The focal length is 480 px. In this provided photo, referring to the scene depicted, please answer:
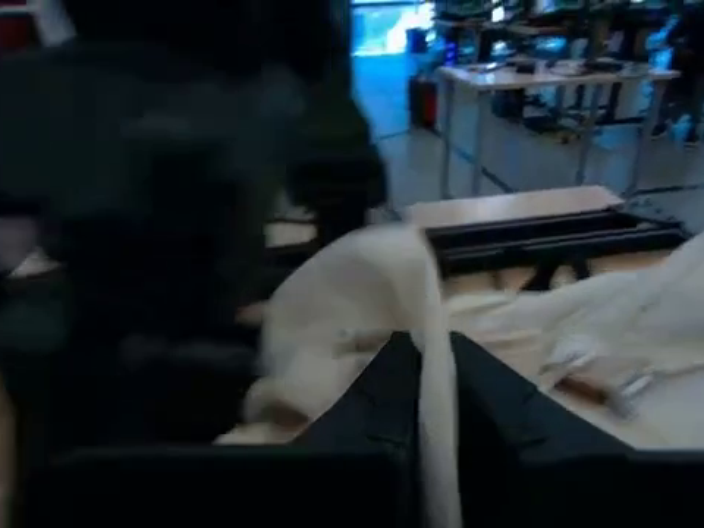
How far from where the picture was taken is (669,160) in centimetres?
346.4

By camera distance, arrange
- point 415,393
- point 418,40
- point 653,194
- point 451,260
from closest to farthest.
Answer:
point 415,393 → point 451,260 → point 653,194 → point 418,40

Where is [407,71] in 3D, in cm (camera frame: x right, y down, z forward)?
(51.2, -177.5, 437.4)

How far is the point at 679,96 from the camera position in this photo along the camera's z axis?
3.856 metres

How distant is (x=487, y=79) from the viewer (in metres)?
2.696

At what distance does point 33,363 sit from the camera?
13.3 centimetres

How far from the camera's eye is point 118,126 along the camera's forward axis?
0.377 ft

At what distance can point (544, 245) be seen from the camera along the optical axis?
50.6 centimetres

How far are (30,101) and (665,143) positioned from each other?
4.620 metres

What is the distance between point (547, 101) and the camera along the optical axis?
13.736 ft

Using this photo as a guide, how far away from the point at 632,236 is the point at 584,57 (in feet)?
10.417

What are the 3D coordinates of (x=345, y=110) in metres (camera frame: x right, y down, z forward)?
(-0.005, -0.129, 0.404)

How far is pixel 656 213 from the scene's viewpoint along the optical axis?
551 mm

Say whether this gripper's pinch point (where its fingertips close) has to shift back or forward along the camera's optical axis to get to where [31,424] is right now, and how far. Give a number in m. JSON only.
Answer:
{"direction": "forward", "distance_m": 0.026}

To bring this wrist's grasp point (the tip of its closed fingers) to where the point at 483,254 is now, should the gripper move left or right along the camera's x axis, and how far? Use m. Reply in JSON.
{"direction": "right", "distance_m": 0.122}

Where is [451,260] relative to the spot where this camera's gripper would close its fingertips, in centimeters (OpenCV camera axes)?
(8.6, -2.3, 38.2)

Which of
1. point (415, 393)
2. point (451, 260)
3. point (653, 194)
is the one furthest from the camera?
point (653, 194)

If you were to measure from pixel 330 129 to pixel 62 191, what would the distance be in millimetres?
307

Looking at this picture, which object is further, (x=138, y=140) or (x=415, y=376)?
(x=138, y=140)

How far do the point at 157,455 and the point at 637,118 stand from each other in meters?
4.629

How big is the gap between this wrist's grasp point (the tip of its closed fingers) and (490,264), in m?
0.412

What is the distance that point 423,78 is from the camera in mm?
4371

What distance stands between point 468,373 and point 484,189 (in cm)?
328.9

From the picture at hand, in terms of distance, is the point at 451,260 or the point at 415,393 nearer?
the point at 415,393

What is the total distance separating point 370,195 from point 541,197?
30.7 centimetres

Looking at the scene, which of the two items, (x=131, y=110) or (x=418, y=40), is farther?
(x=418, y=40)

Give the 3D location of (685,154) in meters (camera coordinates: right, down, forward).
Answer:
(2.587, -0.847, 3.521)
